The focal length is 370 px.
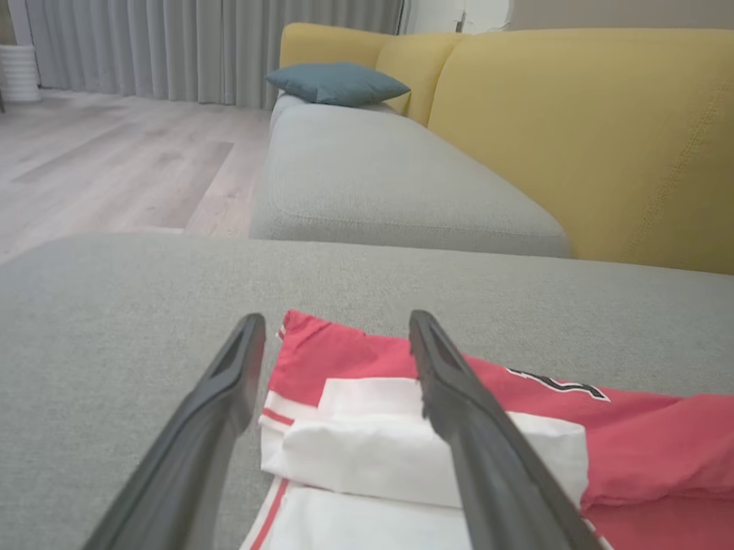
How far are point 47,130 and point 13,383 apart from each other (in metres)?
2.502

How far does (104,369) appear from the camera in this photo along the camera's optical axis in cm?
21.3

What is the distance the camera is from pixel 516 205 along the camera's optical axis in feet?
2.366

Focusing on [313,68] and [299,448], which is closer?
[299,448]

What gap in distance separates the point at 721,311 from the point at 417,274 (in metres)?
0.324

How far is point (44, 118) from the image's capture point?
2.139m

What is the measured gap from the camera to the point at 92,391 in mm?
199

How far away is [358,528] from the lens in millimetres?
153

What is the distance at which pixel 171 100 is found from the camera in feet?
10.427

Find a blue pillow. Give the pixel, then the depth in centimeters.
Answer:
[336,82], 154.9 centimeters

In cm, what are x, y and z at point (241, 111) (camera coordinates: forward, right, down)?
(312.5, -106.3, -138.9)

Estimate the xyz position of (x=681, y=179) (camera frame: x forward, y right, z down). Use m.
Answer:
(0.589, 0.471, -0.144)

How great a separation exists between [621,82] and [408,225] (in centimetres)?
45.9

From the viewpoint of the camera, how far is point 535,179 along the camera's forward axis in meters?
0.861

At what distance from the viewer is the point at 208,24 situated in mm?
3007

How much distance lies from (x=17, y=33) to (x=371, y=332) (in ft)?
12.853

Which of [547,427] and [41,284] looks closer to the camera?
[547,427]

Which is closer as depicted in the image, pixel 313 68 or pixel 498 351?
pixel 498 351
